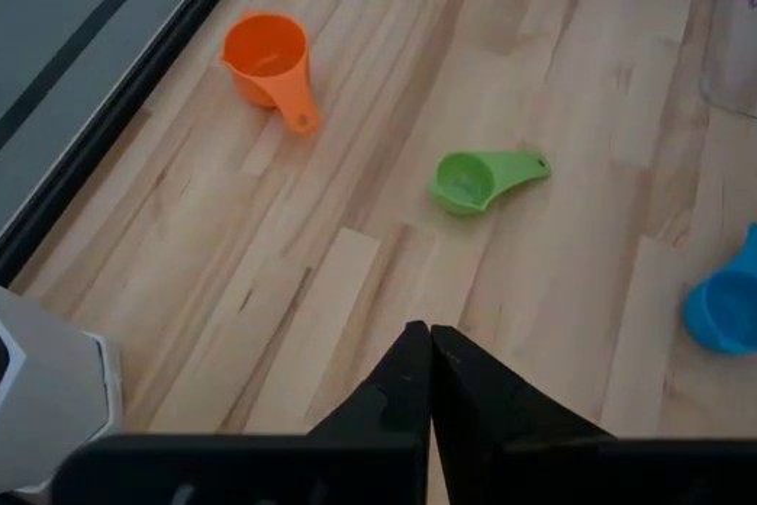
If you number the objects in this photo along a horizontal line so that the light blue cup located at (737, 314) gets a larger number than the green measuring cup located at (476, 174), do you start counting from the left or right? left
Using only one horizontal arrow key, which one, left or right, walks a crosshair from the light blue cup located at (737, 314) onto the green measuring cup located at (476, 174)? left
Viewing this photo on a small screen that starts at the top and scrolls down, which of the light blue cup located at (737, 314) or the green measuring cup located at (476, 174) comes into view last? the light blue cup
